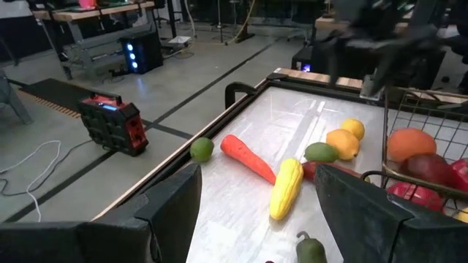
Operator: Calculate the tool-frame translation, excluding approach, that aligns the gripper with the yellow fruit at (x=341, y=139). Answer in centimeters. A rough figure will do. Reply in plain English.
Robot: The alignment correction needed for the yellow fruit at (x=341, y=139) in the tool frame is 20 cm right and 11 cm down.
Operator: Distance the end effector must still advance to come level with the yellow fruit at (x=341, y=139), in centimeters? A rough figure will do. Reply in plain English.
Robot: Projected onto the approach axis, the distance from the fingertips to the yellow fruit at (x=341, y=139) comes to 34 cm.
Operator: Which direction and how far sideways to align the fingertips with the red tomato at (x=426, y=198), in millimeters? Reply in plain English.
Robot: To line the gripper up with the red tomato at (x=426, y=198), it needs to move 254 mm right.
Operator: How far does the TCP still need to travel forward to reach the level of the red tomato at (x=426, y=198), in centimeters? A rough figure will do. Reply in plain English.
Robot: The along-axis distance from the fingertips to the red tomato at (x=426, y=198) works out to 18 cm.
